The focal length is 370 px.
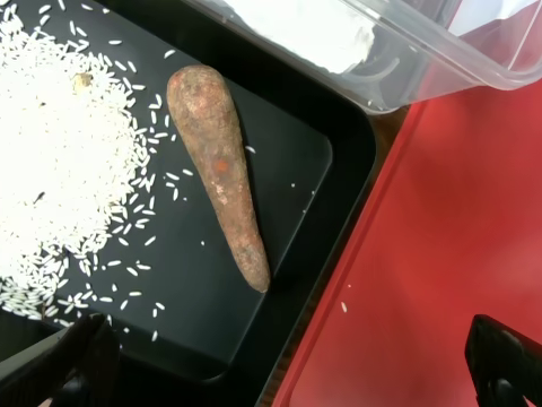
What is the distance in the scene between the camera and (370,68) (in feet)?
0.670

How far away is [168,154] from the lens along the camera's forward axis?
206mm

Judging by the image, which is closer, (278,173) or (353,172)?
(353,172)

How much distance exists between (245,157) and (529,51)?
0.432 ft

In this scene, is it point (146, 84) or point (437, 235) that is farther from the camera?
point (437, 235)

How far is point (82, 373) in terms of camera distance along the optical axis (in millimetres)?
84

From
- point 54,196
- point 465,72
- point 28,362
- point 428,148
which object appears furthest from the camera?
point 428,148

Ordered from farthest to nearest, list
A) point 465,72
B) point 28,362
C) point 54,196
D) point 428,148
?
1. point 428,148
2. point 54,196
3. point 465,72
4. point 28,362

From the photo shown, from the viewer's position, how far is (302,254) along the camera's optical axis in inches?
8.16

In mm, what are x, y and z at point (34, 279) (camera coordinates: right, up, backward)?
(-124, -40, -198)

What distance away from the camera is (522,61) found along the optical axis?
0.418ft

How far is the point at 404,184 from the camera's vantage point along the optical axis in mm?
232

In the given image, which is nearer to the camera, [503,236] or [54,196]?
[54,196]

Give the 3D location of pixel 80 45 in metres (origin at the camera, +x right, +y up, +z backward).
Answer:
(-0.099, 0.082, -0.196)

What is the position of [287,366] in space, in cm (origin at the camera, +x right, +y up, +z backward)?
(1.0, -10.0, -22.3)

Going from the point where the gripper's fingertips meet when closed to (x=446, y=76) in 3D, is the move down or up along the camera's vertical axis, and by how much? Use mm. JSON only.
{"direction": "up", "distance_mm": 86}

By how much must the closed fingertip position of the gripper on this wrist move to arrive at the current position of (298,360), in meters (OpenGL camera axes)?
(0.013, -0.062, -0.129)

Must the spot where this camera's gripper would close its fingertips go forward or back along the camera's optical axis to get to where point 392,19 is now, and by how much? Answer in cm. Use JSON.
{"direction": "forward", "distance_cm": 2.5}

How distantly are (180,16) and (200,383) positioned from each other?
20.0cm

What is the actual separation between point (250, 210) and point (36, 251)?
0.113 meters

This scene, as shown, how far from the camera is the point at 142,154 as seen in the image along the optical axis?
20.3cm

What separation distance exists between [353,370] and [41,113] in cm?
23.3

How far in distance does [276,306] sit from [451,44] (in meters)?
0.153

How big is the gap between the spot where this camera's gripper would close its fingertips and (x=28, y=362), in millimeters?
56

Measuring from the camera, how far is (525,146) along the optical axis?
0.809ft

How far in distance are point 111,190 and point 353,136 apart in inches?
5.28

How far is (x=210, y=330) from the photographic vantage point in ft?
0.707
